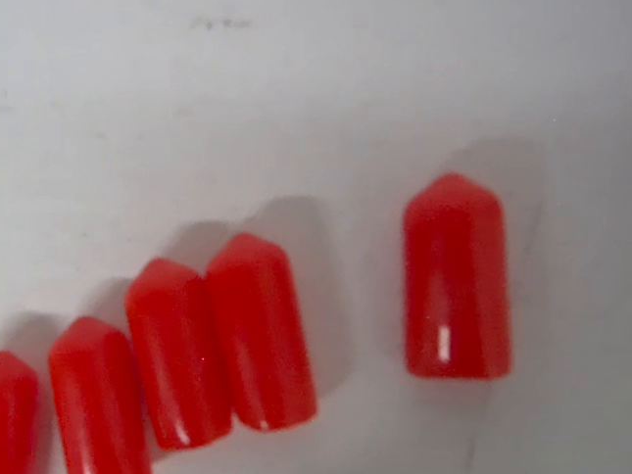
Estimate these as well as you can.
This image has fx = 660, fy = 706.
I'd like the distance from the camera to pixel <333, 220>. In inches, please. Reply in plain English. 3.7 in.
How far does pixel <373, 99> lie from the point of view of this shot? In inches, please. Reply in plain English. Its depth is about 3.8 in.
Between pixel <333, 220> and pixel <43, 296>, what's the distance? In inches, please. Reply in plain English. ~1.7 in
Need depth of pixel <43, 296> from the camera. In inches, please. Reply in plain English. I'd say 3.7 in.
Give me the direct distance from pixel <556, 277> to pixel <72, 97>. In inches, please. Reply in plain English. Roughly 2.8 in.
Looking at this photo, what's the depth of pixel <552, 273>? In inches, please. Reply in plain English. Around 3.7 in.
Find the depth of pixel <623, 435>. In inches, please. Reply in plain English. About 3.7 in.
